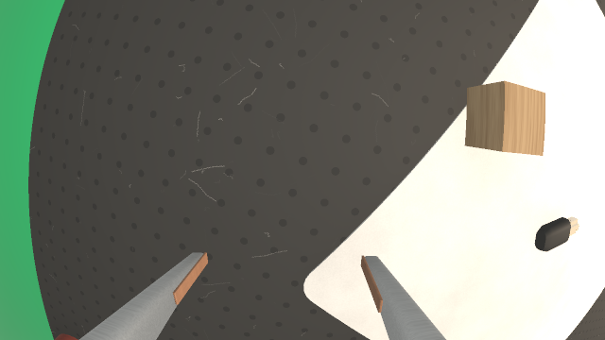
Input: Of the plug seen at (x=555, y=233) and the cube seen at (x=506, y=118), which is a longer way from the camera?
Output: The plug.
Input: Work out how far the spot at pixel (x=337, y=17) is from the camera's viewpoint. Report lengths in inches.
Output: 4.5 inches.
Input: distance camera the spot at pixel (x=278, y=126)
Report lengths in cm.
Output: 12.2 centimetres.
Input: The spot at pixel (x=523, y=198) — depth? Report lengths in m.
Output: 0.128 metres.
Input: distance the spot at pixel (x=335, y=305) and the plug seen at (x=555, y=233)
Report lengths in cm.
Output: 15.4 centimetres.
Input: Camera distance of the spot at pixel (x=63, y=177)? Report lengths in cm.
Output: 12.5 centimetres.
